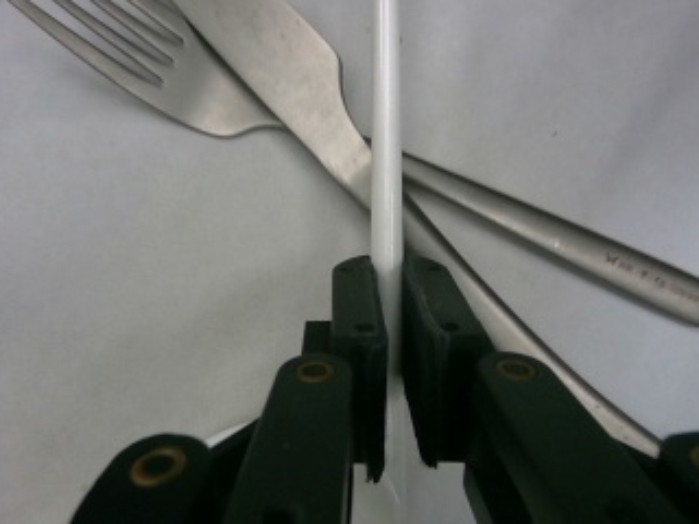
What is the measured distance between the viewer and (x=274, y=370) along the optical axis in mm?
114

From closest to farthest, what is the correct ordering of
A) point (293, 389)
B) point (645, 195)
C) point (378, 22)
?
point (293, 389), point (378, 22), point (645, 195)

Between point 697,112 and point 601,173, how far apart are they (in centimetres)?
3.8

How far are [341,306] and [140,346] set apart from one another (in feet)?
0.19

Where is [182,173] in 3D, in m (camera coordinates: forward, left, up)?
(0.116, 0.041, 0.022)

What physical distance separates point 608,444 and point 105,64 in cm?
12.7

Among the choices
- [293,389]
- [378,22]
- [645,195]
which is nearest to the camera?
[293,389]

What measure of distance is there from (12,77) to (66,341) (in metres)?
0.07

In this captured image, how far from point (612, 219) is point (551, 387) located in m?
0.09

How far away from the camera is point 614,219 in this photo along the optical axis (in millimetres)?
131

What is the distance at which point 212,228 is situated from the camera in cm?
11.6

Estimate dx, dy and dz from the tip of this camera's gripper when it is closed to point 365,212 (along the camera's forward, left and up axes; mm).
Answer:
(8, 5, 20)

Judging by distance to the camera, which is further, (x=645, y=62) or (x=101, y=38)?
(x=645, y=62)

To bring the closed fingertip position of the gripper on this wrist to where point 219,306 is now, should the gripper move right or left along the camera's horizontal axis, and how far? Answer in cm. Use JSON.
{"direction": "left", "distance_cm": 4.0}

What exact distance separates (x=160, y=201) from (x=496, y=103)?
0.303 feet

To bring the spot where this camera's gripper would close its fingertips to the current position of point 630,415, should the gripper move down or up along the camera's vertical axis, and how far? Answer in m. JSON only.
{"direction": "down", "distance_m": 0.033}

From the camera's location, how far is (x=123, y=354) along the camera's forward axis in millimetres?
110

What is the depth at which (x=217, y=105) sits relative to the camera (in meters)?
0.12

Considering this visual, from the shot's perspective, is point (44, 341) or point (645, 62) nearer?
point (44, 341)

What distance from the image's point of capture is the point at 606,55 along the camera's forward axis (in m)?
0.14

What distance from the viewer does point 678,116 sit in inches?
5.40

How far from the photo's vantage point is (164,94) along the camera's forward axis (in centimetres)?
11.6

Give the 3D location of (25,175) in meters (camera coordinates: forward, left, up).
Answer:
(0.111, 0.077, 0.020)

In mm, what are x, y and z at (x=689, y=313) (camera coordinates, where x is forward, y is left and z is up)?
(127, -92, -14)

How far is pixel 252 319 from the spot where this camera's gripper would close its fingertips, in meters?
0.03

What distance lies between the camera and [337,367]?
6.6cm
